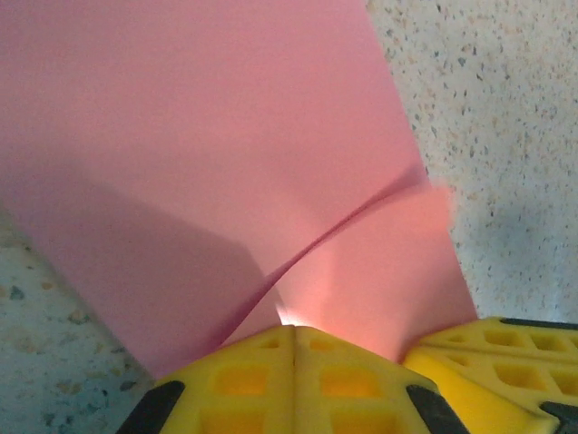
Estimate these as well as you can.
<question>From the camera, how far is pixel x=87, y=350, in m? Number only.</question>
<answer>0.071</answer>
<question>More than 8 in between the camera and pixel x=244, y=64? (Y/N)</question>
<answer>N</answer>
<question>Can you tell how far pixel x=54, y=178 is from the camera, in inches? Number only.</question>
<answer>2.6</answer>
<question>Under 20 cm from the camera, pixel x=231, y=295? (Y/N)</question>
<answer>Y</answer>
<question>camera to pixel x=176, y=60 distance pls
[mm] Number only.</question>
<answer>77</answer>
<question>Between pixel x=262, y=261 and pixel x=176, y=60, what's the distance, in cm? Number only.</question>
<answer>5.0</answer>
